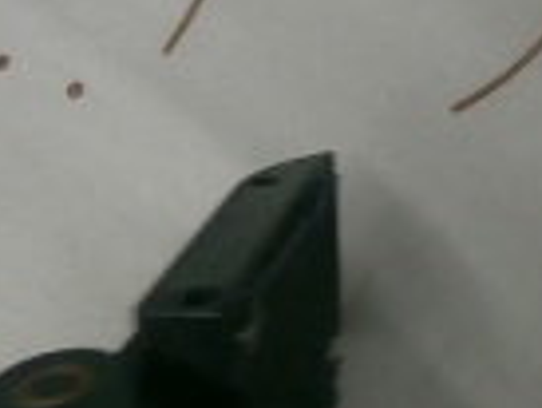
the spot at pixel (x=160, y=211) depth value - 11.9 centimeters
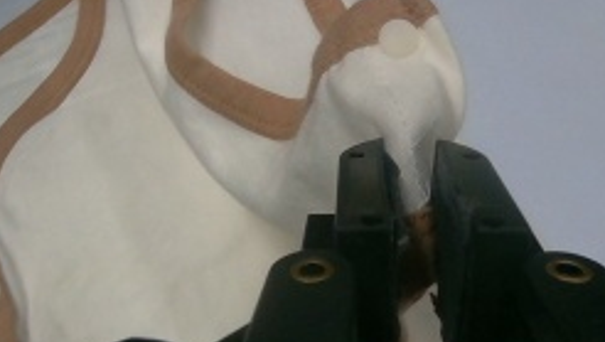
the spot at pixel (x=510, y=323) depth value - 7.4 centimeters
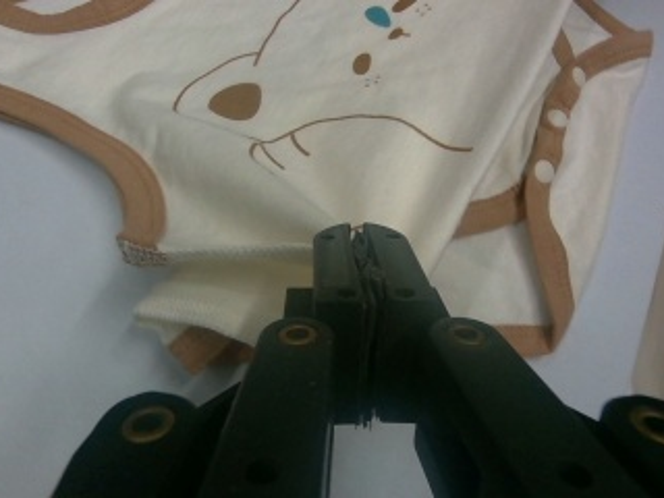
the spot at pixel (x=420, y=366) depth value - 7.8 centimeters
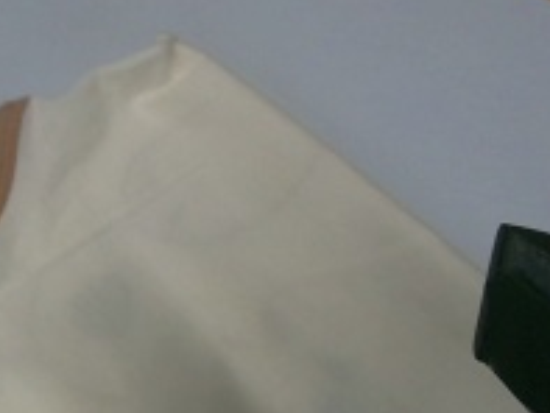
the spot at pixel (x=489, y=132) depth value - 22.5 centimeters
